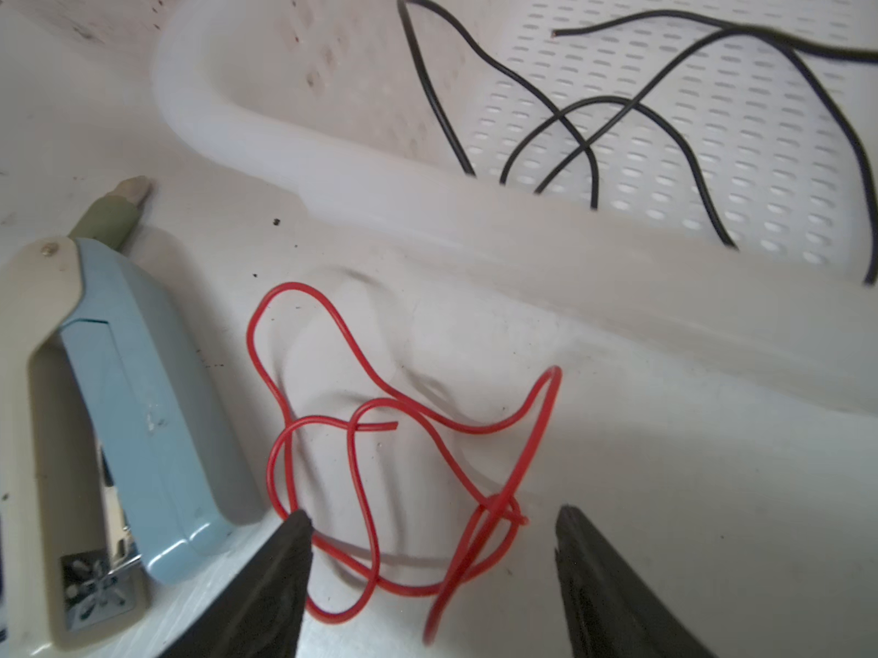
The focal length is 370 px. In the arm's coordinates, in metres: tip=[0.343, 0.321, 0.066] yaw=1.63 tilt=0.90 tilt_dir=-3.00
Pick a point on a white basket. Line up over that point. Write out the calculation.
White basket: pixel (287, 88)
Going straight down, the gripper lands at: (444, 520)
Error right in the image ~ -0.041 m
Error up in the image ~ 0.115 m
Image right, in the arm's axes = (cos(yaw), sin(yaw)) = (cos(1.63), sin(1.63)) = (-0.059, 0.998)
Image up, in the arm's axes = (-sin(yaw), cos(yaw)) = (-0.998, -0.059)
Move = error right * image right + error up * image up = -0.041 * (-0.059, 0.998) + 0.115 * (-0.998, -0.059) = (-0.112, -0.048) m
New position = tip + move = (0.343, 0.321) + (-0.112, -0.048) = (0.231, 0.273) m
Distance to move = sqrt((-0.112)**2 + (-0.048)**2) = 0.122 m
Lined up before moving (within 0.02 m)? 0.122 >= 0.02, so no
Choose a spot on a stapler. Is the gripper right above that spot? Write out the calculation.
Stapler: pixel (119, 503)
Going straight down, the gripper lands at: (444, 520)
Error right in the image ~ -0.116 m
Error up in the image ~ 0.006 m
Image right, in the arm's axes = (cos(yaw), sin(yaw)) = (cos(1.63), sin(1.63)) = (-0.059, 0.998)
Image up, in the arm's axes = (-sin(yaw), cos(yaw)) = (-0.998, -0.059)
Move = error right * image right + error up * image up = -0.116 * (-0.059, 0.998) + 0.006 * (-0.998, -0.059) = (0.001, -0.116) m
New position = tip + move = (0.343, 0.321) + (0.001, -0.116) = (0.344, 0.205) m
Distance to move = sqrt(0.001**2 + (-0.116)**2) = 0.116 m
Lined up (within 0.02 m)? 0.116 >= 0.02, so no
